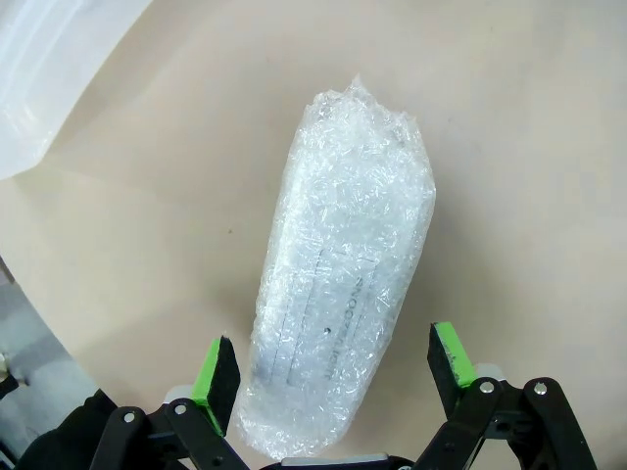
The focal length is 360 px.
how far away is the point at column 359, row 343 from the camera in this shot
Measure in millimeters. -> 134
Determine the additional camera distance of the point at column 322, row 364 over the point at column 443, row 363. Measure in millimeters. -> 23
What is the depth value of the point at column 104, row 164? Measure in millimeters. -> 213
Depth ordering question: the point at column 138, row 174 in front of the point at column 539, row 79 relative to the camera? Reply YES or NO. -> NO.
